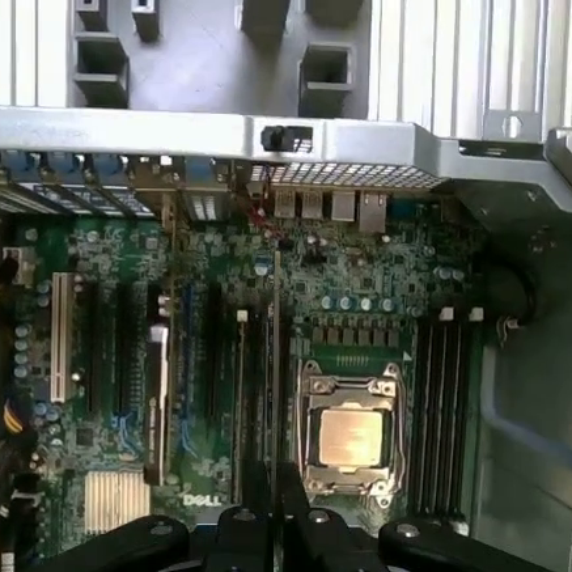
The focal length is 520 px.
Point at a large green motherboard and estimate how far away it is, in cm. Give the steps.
Position in the image: (314, 373)
Edge pixels: (12, 388), (476, 363)
Apparent size = sqrt((476 - 12)**2 + (388 - 363)**2) = 465 px
True size ~ 32.0 cm
Depth = focal length * true size / apparent size = 520 * 32.0 / 465 = 35.8 cm
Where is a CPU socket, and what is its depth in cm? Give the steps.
Position in the image: (350, 452)
Edge pixels: (296, 433), (398, 433)
Apparent size = 398 - 296 = 102 px
True size ~ 7.0 cm
Depth = focal length * true size / apparent size = 520 * 7.0 / 102 = 35.7 cm
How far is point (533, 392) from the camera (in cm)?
30.5
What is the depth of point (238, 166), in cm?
27.2
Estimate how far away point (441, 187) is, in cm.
30.8
